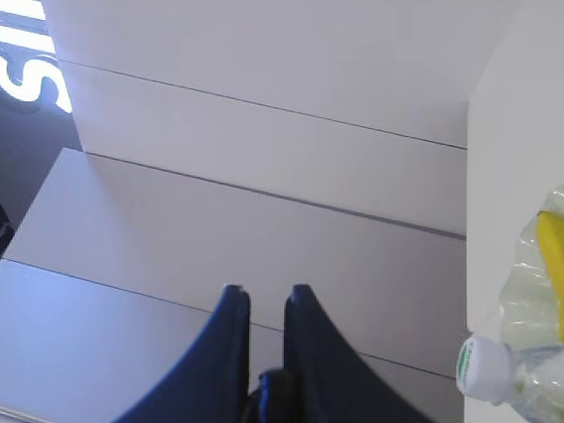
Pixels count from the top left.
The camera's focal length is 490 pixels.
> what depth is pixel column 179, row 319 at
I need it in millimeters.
1356 millimeters.
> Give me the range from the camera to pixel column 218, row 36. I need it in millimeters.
1193 millimeters.
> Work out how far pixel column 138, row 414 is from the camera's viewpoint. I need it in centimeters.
6.9 centimeters.
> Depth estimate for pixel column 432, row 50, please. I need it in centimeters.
110.8 centimeters.
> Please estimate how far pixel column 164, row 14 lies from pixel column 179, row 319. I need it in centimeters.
80.1 centimeters.
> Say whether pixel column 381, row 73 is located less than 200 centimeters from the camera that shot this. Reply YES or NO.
YES.
